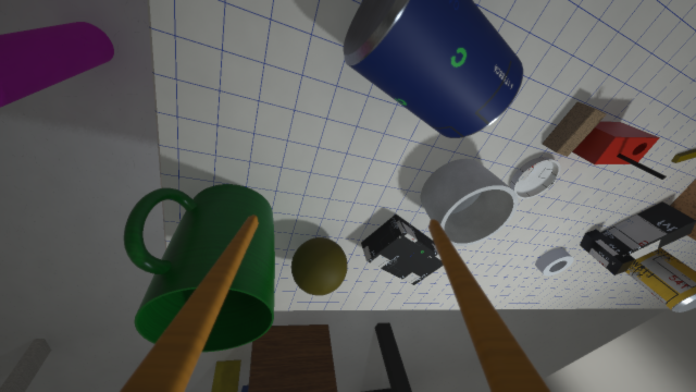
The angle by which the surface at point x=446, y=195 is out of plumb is 1°.
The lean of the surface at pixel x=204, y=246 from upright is 1°.
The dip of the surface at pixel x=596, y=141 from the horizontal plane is 90°.
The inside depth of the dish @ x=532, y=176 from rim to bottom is 0.008 metres.
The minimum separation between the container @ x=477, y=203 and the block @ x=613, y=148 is 0.095 metres.
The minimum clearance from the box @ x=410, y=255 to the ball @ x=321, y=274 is 0.026 metres.
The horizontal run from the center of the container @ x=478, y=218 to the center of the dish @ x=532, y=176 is 0.109 metres.
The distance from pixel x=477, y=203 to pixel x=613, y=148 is 0.140 metres.
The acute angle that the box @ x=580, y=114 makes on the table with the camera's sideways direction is 69°.
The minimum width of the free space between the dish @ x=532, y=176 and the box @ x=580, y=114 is 0.011 metres.
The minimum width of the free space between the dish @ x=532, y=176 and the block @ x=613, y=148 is 0.016 metres.
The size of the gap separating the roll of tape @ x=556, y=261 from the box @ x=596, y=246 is 0.026 metres.
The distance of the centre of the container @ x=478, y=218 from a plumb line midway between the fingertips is 0.202 metres.
